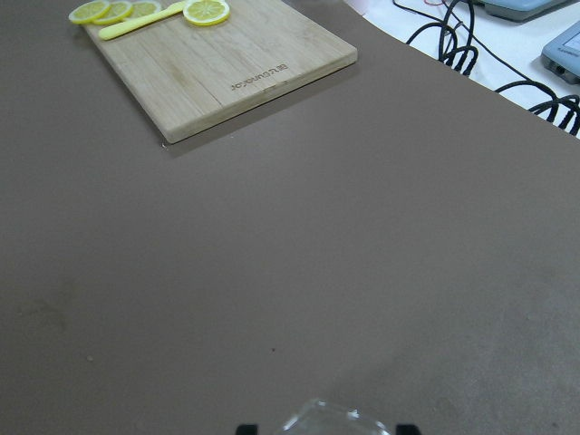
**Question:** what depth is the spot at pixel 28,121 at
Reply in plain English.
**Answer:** In this image, the depth of the spot at pixel 28,121 is roughly 0.45 m.

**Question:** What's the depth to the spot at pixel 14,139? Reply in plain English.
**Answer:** The camera is separated from the spot at pixel 14,139 by 0.44 m.

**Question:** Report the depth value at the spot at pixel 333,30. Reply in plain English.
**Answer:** The camera sees the spot at pixel 333,30 at a depth of 0.54 m.

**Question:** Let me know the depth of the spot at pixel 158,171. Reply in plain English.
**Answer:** Looking through the camera, the spot at pixel 158,171 is about 0.39 m away.

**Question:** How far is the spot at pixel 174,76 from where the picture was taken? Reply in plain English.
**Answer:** The distance between the lens and the spot at pixel 174,76 is 0.46 m.

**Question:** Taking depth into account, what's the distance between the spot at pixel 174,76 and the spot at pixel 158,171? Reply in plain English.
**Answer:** A string stretched from the spot at pixel 174,76 to the spot at pixel 158,171 would measure 0.13 m.

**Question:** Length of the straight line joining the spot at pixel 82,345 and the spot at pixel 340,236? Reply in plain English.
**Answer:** The estimated distance from the spot at pixel 340,236 to the spot at pixel 82,345 is 0.20 m.

